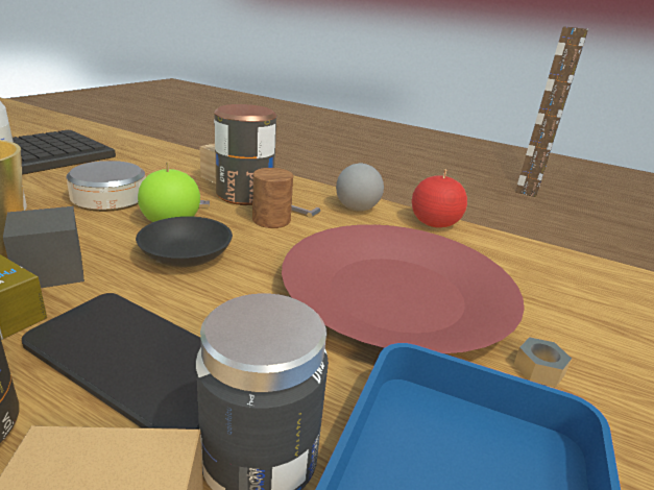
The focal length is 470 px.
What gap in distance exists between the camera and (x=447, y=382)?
1.052ft

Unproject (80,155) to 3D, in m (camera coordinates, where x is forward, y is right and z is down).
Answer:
(0.663, -0.346, -0.126)

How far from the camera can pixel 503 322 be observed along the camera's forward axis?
0.381 meters

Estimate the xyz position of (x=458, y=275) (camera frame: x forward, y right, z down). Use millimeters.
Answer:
(463, 128, 30)

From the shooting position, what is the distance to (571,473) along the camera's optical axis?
0.908 feet

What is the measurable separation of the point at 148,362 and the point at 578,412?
27.6 centimetres

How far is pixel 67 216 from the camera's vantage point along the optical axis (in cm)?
40.8

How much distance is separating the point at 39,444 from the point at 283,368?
11.8 centimetres

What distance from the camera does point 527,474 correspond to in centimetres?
27.3

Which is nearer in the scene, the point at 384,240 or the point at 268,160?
the point at 384,240

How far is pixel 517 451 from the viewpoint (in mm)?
287

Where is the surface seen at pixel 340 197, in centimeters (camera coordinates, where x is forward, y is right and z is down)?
(58.5, 1.7, -5.9)

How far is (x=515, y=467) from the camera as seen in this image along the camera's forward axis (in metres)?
0.277

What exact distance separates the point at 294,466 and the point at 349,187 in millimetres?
383

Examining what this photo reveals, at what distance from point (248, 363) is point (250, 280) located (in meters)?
0.237

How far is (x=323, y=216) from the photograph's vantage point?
58.1 cm

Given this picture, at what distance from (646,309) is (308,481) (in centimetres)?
37.9

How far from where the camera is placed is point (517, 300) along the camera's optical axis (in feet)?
1.335

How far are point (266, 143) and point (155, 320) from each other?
27.6cm
